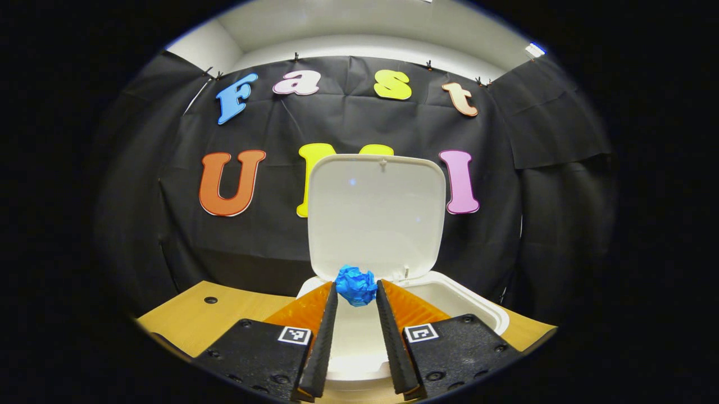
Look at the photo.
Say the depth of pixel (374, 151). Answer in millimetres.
~615 mm
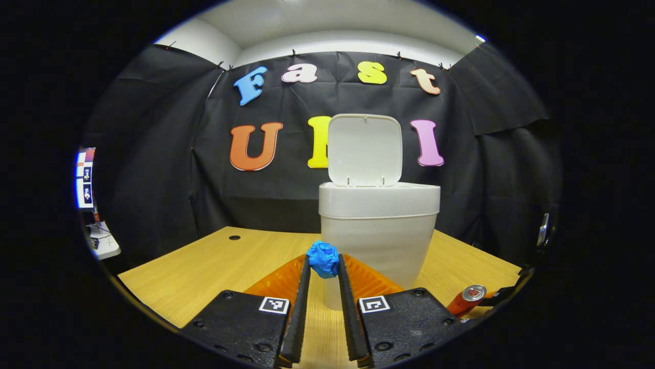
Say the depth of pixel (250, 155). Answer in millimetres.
~753 mm
